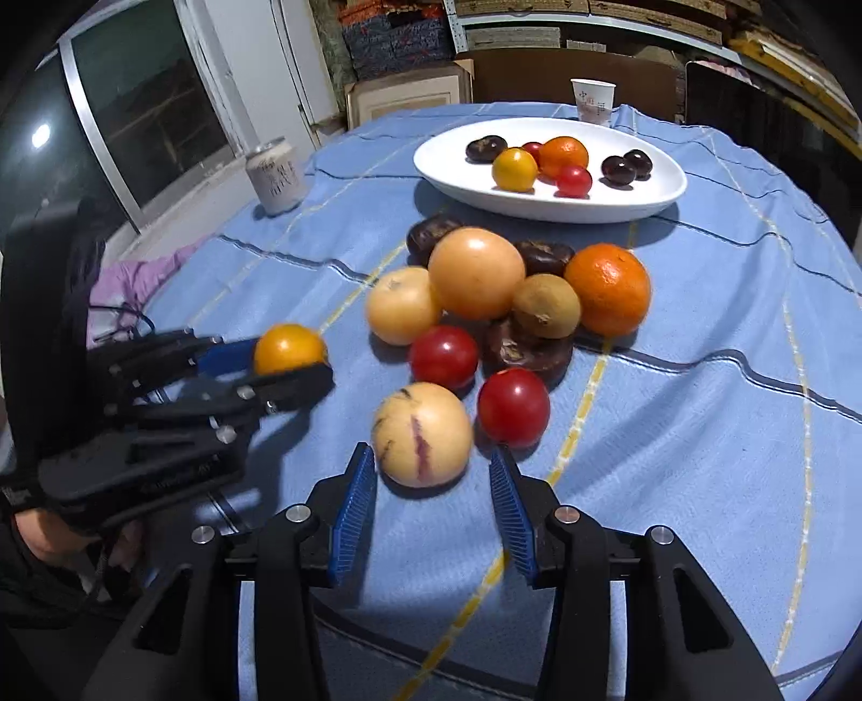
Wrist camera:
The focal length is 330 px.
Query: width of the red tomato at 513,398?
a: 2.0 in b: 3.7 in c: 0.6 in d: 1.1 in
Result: d
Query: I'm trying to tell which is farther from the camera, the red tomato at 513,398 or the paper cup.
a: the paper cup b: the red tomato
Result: a
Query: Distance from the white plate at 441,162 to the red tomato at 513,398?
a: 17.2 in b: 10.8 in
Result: b
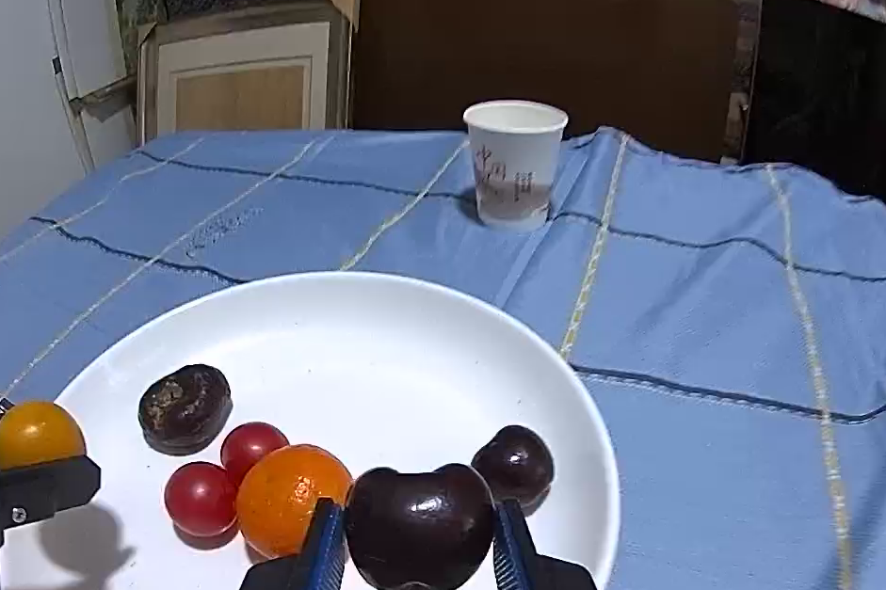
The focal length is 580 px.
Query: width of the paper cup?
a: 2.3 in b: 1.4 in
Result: a
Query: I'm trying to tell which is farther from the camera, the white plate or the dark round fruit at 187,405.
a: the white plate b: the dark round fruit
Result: a
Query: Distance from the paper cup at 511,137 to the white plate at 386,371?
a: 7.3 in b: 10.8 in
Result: a
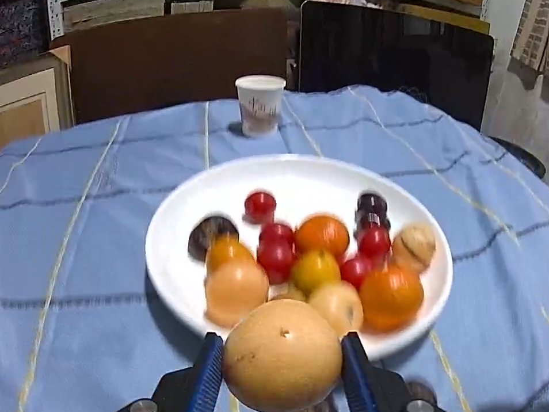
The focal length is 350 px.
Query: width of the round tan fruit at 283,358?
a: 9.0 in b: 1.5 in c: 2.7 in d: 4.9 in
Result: b
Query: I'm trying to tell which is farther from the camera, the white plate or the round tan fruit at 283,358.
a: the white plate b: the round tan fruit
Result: a
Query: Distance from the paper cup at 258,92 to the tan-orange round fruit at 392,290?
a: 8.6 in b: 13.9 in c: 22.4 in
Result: b
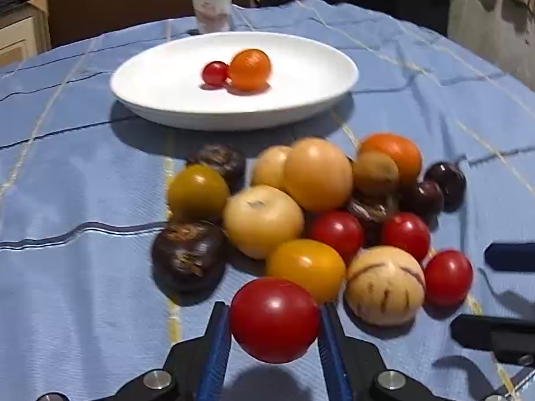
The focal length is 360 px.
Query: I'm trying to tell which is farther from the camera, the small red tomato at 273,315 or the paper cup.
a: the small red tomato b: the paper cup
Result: b
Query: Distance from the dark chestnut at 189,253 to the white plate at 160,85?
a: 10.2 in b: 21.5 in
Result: a
